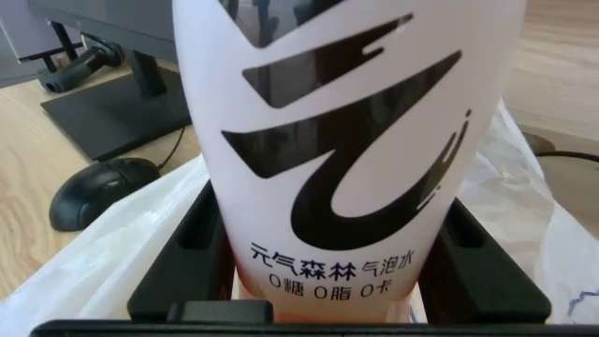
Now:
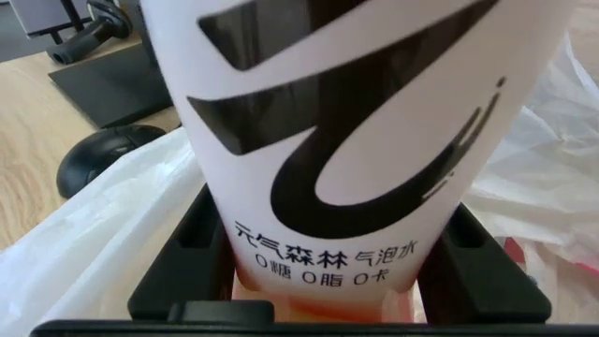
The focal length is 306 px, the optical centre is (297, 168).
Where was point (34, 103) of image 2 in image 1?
[26, 133]
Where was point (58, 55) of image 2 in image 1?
[51, 85]
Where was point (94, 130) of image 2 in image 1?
[86, 162]
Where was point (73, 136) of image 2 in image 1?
[66, 167]
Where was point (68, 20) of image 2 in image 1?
[60, 45]
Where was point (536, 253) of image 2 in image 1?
hidden
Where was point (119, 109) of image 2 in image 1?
[110, 140]
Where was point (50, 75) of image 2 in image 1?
[42, 104]
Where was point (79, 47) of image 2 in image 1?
[71, 76]
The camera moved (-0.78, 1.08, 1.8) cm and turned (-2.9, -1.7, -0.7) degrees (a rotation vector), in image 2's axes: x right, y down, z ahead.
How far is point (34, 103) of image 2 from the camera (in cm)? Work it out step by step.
In image 1: (26, 133)
Lens distortion: small
Corrected for the turn = (26, 133) rotated by (2.9, 1.7, 0.7) degrees = (40, 115)
Parallax in y = 115 − 103 = 12 px
Pixels from centre = 115 − 168 = -53 px
Depth = (focal length × move down − pixels from centre × move ahead) ÷ parallax = (306 × 1.08 − (-53) × 1.8) ÷ 12 = (330.48 − (-95.4)) ÷ 12 = 425.88 ÷ 12 = 35.5 cm
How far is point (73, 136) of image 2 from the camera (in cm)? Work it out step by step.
In image 1: (66, 167)
Lens distortion: small
Corrected for the turn = (66, 167) rotated by (2.9, 1.7, 0.7) degrees = (80, 149)
Parallax in y = 149 − 136 = 13 px
Pixels from centre = 149 − 168 = -19 px
Depth = (focal length × move down − pixels from centre × move ahead) ÷ parallax = (306 × 1.08 − (-19) × 1.8) ÷ 13 = (330.48 − (-34.2)) ÷ 13 = 364.68 ÷ 13 = 28.1 cm
